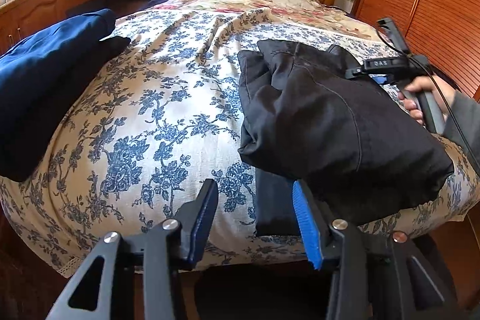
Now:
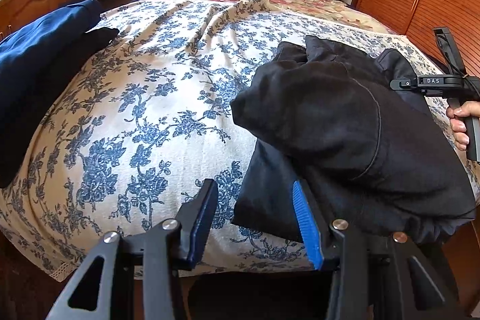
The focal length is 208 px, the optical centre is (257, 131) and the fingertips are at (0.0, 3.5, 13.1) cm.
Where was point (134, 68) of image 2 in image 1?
[149, 75]
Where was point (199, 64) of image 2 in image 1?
[208, 73]
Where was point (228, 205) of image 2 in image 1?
[239, 191]
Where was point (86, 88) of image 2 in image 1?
[106, 92]
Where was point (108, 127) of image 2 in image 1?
[131, 127]
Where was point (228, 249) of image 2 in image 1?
[238, 232]
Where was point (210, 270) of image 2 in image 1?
[217, 261]
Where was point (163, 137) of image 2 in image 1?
[183, 136]
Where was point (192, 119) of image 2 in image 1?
[206, 121]
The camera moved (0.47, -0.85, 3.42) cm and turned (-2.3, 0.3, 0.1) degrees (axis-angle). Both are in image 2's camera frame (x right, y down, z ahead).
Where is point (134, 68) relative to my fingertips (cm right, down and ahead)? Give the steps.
Match in image 1: (149, 75)
Lens distortion: too large to triangulate
Estimated depth ~ 26.8 cm
Right of the camera ~ -18.7 cm
Down from the camera ~ -9.6 cm
Offset = (right, down, depth) - fingertips = (-18.7, -9.6, 26.8) - (0.0, 3.5, 13.1) = (-18.7, -13.1, 13.7) cm
If I closed now, would that point be between the fingertips? no
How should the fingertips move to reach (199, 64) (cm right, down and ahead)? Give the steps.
Match in image 1: (208, 73)
Lens distortion: small
Without the rotation = (208, 73) rotated by (2.3, -0.3, -0.1) degrees = (206, 64)
Disparity in x = 206 - 199 = 7 px, too small to triangulate
Estimated depth ~ 31.9 cm
Right of the camera ~ -9.4 cm
Down from the camera ~ -10.9 cm
Offset = (right, down, depth) - fingertips = (-9.4, -10.9, 31.9) - (0.0, 3.5, 13.1) = (-9.4, -14.4, 18.8) cm
If I closed now, would that point be between the fingertips? no
